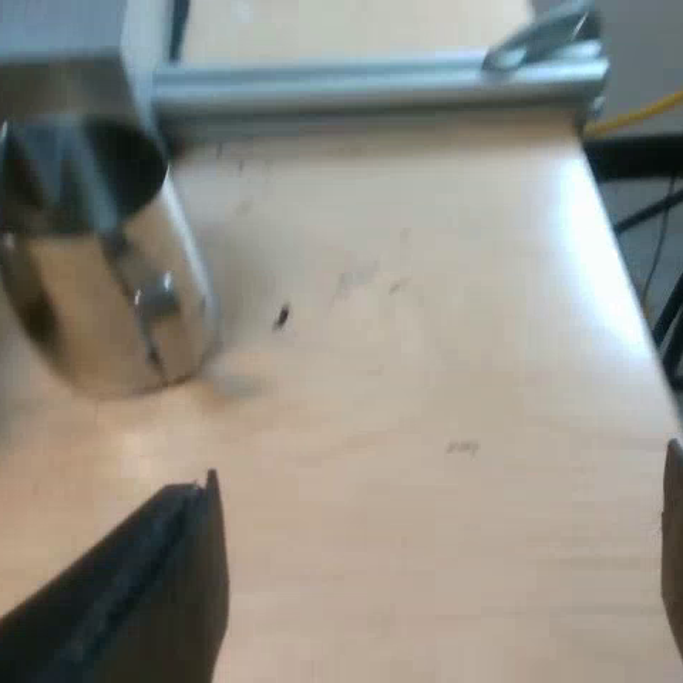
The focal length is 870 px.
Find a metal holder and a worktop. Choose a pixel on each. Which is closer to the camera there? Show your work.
Metal holder: pixel (93, 271), depth ≈ 30.8 cm
Worktop: pixel (427, 327), depth ≈ 39.4 cm
Compare the depths: 30.8 < 39.4
Answer: metal holder
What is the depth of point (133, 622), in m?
0.080
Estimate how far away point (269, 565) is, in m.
0.317
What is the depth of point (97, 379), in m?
0.357
